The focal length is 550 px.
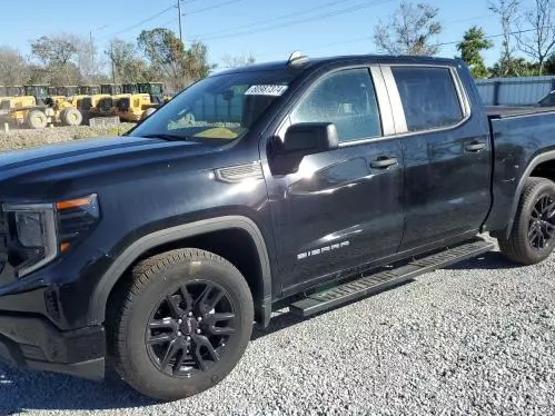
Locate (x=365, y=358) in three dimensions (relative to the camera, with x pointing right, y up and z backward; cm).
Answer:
(57, -98, -356)

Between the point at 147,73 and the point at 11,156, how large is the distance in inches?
2546

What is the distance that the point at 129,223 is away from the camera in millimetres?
2816

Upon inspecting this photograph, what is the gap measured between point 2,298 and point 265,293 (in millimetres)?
1436

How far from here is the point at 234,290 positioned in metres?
3.19

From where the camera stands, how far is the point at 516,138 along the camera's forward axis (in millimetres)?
4824

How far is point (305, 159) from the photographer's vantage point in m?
3.44

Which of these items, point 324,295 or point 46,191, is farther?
point 324,295

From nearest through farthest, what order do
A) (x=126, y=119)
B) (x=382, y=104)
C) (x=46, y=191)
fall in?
(x=46, y=191) → (x=382, y=104) → (x=126, y=119)

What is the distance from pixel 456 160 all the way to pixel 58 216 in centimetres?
297

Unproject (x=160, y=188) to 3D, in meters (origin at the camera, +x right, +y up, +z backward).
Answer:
(-0.61, 0.10, -2.93)

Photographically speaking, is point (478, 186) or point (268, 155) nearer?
point (268, 155)

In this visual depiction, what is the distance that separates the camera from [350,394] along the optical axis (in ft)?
10.3

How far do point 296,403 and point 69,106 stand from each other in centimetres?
2984

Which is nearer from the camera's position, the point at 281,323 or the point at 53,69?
the point at 281,323

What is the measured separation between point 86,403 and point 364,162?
2280 mm

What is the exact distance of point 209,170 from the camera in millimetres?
3102

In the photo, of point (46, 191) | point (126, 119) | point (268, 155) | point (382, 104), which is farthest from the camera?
point (126, 119)

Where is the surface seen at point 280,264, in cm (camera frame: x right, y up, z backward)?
(2, -35, -341)

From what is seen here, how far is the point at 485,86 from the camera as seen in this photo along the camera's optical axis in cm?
3448

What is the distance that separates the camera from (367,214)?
3760mm

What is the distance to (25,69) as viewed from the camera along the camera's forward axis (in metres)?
70.1

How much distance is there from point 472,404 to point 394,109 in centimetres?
207
